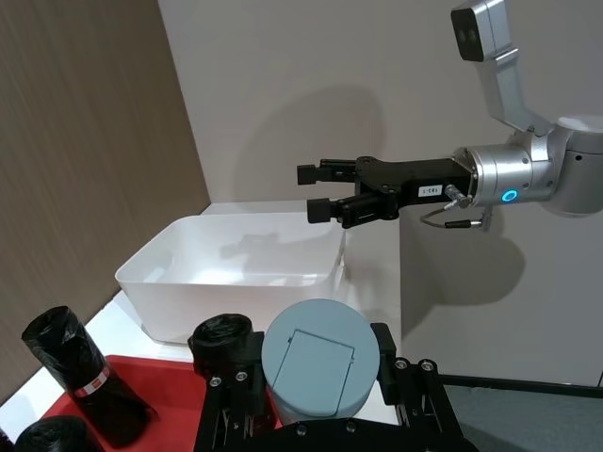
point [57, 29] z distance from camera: 56 centimeters.
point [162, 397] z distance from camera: 42 centimeters.
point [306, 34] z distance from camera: 76 centimeters.
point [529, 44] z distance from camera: 71 centimeters.
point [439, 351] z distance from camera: 112 centimeters.
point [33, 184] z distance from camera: 52 centimeters.
